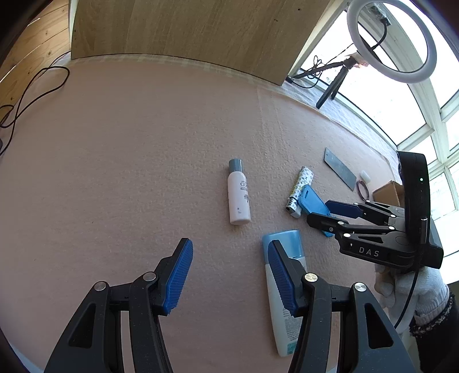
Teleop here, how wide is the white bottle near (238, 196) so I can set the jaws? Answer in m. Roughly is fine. ~0.02 m
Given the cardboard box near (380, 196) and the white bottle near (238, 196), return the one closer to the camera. the white bottle
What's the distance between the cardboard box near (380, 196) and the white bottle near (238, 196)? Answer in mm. ~354 mm
